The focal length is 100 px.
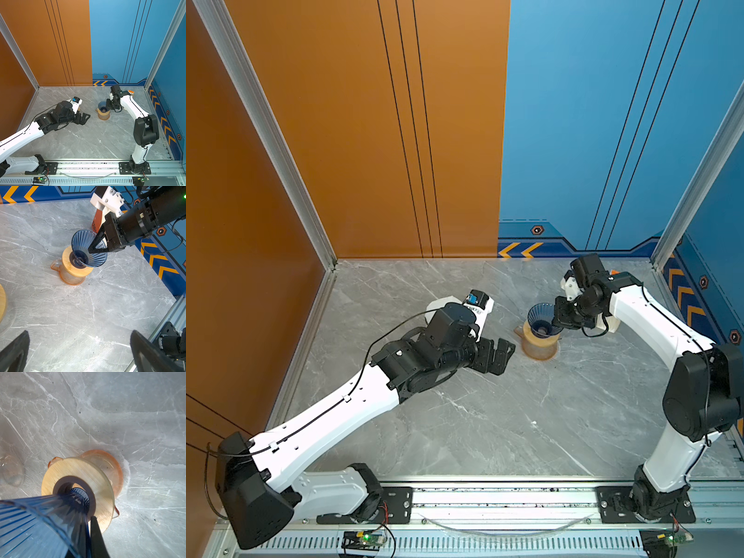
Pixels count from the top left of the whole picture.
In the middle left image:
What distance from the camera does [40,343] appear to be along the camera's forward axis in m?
0.272

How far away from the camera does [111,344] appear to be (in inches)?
14.04

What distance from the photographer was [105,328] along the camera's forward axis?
0.368m

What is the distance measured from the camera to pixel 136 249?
0.617m

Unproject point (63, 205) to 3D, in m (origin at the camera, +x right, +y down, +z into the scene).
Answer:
(-0.155, -0.351, 0.513)

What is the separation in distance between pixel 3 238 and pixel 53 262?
19.1 centimetres

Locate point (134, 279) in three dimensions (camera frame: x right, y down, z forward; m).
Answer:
(0.194, 0.004, 0.519)

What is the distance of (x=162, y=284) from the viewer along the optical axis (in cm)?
59.0

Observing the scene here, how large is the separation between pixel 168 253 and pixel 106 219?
53.5 cm

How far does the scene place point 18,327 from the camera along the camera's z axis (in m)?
0.262

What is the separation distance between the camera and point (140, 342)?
8.8 centimetres

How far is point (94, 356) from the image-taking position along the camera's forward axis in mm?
321

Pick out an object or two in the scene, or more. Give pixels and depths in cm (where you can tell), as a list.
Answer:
- orange-tinted glass carafe [72, 277]
- wooden collar [67, 258]: 29.0 cm

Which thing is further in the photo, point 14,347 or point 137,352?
point 137,352

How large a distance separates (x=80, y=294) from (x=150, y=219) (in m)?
0.275

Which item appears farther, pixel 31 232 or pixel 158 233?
pixel 158 233

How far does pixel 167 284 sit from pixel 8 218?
0.846 m

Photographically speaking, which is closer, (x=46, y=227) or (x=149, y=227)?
(x=149, y=227)
